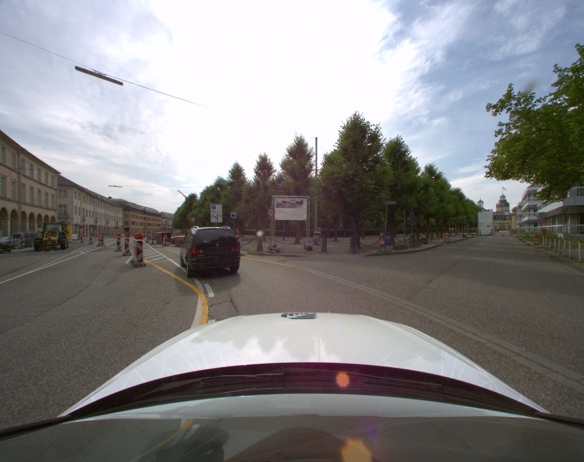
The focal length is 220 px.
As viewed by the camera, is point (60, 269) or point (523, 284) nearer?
point (523, 284)

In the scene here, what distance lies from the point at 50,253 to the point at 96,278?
16255mm

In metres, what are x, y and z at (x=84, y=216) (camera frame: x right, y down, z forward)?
(-61.07, -3.75, 63.18)

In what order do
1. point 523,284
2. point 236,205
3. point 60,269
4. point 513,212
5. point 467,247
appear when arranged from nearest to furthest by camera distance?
point 523,284, point 60,269, point 467,247, point 236,205, point 513,212

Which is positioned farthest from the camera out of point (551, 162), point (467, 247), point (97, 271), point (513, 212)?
point (513, 212)

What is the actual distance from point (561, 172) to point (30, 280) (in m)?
29.3

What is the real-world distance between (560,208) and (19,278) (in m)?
40.8

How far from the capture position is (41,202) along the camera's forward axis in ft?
127

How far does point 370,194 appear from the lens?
1369 centimetres

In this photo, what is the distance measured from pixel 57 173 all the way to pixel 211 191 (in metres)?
34.9

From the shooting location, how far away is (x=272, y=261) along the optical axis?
35.6 ft

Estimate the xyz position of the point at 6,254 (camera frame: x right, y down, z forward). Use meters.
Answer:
(-24.08, 2.00, 18.14)

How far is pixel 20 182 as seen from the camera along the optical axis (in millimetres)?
31669

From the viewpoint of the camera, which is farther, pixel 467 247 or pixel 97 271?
pixel 467 247

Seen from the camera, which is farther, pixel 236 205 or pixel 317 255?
pixel 236 205

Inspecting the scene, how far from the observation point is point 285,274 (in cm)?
753

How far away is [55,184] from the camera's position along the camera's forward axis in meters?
44.1

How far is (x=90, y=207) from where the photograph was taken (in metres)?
69.4

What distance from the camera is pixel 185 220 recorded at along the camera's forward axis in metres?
65.0

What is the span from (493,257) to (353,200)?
8.33 m

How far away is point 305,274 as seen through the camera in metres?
7.46

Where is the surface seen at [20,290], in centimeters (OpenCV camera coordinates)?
(-806, 174, 638)

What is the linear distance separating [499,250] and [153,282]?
801 inches
